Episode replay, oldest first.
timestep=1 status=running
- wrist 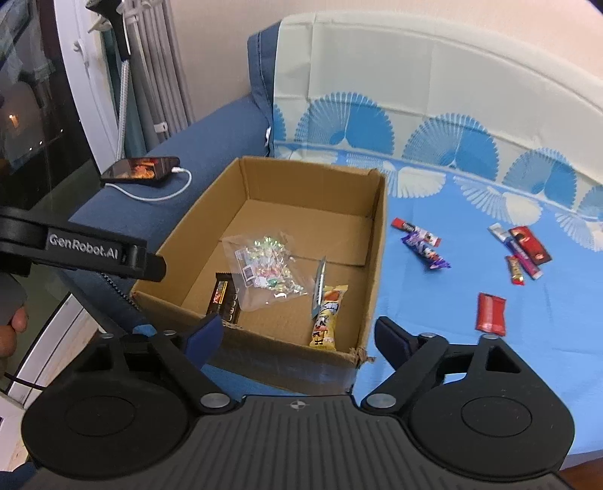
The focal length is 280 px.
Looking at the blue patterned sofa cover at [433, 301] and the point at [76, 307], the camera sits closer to the blue patterned sofa cover at [433, 301].
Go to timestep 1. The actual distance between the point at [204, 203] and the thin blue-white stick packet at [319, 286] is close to 22 centimetres.
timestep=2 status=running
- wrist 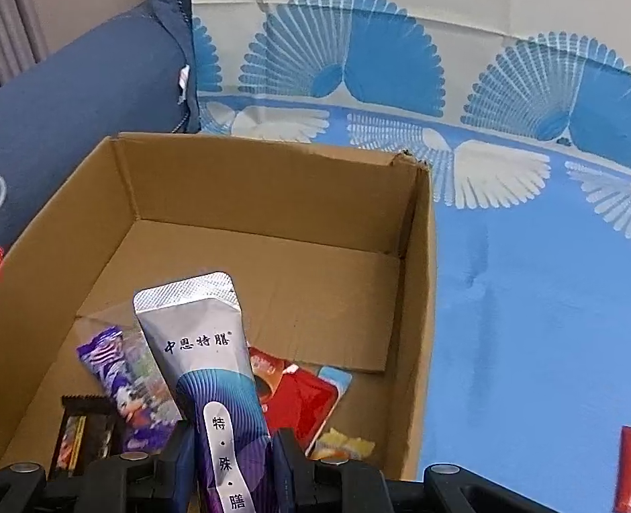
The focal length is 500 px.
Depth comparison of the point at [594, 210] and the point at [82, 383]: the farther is the point at [594, 210].
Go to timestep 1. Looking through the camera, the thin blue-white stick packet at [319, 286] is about 39 centimetres away.
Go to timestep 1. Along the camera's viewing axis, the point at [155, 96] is 73 centimetres out.
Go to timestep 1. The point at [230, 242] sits 45 centimetres from the camera.
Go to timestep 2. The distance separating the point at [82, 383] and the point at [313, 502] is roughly 30 centimetres.
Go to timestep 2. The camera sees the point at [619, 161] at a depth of 56 centimetres.
